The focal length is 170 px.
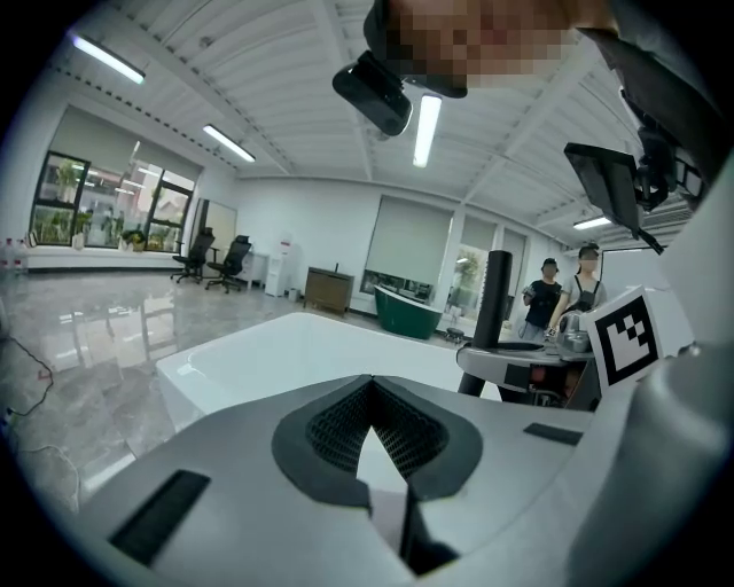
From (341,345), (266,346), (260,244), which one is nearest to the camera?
(266,346)

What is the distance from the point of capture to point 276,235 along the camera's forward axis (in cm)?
358.9

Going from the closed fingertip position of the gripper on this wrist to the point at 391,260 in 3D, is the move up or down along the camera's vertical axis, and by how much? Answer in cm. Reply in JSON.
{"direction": "up", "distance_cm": 72.1}

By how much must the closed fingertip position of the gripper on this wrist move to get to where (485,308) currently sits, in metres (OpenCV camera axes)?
(0.114, -0.037, 0.054)

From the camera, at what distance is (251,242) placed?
3.661 m

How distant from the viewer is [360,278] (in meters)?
3.536

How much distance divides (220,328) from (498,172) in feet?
14.186

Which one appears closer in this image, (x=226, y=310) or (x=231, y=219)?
(x=226, y=310)

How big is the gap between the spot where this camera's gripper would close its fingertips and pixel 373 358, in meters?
0.798

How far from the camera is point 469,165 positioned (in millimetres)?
2156

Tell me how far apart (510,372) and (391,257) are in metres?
3.508

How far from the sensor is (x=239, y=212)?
365.5 centimetres

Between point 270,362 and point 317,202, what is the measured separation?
3.730m

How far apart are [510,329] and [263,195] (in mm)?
6693

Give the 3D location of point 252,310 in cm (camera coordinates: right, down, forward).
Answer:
(-172.5, 25.1, 225.4)

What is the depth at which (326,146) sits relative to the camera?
8.146ft

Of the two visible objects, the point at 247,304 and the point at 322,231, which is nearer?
the point at 247,304

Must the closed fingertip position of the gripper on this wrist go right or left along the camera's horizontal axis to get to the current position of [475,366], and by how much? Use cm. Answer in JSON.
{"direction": "right", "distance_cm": 9.3}

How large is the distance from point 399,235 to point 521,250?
287.1 cm

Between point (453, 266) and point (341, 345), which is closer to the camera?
point (341, 345)

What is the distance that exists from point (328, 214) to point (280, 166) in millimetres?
1505

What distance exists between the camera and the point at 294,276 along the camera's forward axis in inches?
141.73

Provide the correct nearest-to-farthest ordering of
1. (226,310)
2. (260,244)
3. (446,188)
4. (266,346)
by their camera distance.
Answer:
(266,346)
(226,310)
(446,188)
(260,244)

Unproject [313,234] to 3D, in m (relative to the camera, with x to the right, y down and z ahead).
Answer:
(-1.222, -1.264, 3.522)

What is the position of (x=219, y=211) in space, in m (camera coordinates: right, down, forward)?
(-3.711, -2.012, 3.231)

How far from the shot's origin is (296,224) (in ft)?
11.587

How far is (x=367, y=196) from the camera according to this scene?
337.7 centimetres
